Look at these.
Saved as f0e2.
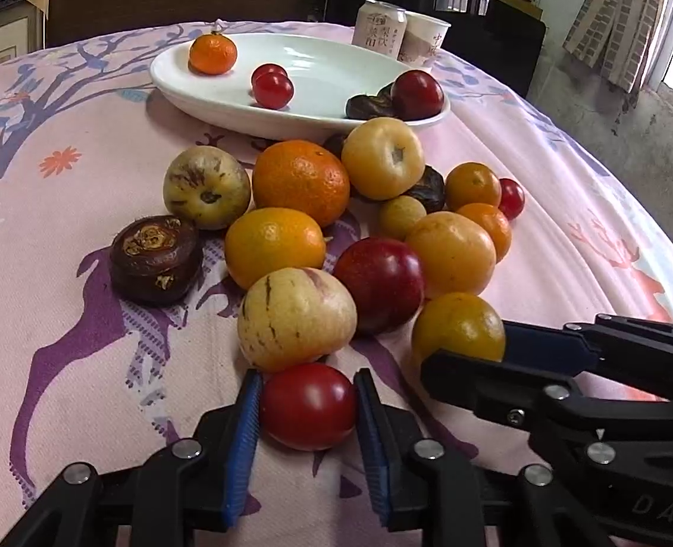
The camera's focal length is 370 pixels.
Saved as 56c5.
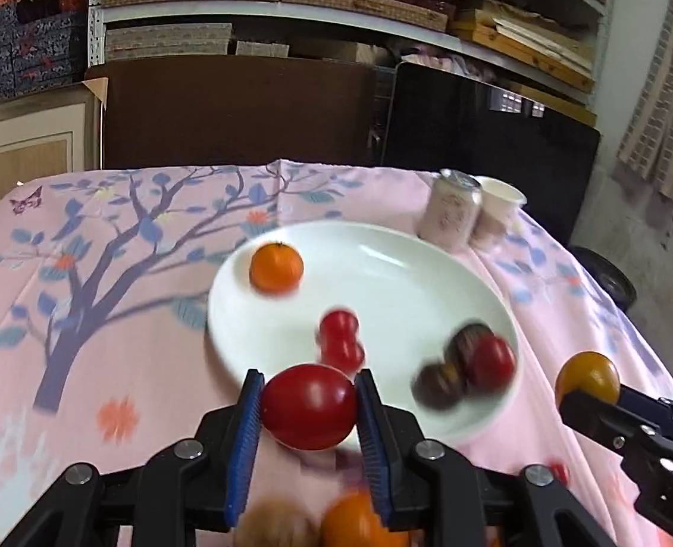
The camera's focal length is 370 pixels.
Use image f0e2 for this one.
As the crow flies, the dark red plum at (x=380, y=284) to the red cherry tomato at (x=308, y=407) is 5.2 centimeters.
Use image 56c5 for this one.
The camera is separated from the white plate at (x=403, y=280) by 37.2 centimeters.
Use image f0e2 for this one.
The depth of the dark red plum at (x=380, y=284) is 13.3 centimeters.
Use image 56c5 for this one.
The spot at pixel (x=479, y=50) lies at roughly 105.9 centimeters from the camera.
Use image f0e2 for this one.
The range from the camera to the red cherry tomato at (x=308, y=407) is 10.3 centimeters.
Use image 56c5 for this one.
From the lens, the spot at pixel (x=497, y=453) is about 23.1 centimeters away.
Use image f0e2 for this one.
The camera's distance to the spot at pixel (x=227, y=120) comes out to 20.5 centimeters.
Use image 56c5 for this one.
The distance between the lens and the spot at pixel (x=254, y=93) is 97.8 centimeters.
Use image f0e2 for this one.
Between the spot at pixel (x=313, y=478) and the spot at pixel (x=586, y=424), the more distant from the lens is the spot at pixel (x=313, y=478).
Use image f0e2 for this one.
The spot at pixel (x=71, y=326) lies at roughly 12.2 centimeters from the camera.
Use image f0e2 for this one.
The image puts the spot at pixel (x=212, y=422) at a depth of 8.8 centimeters.
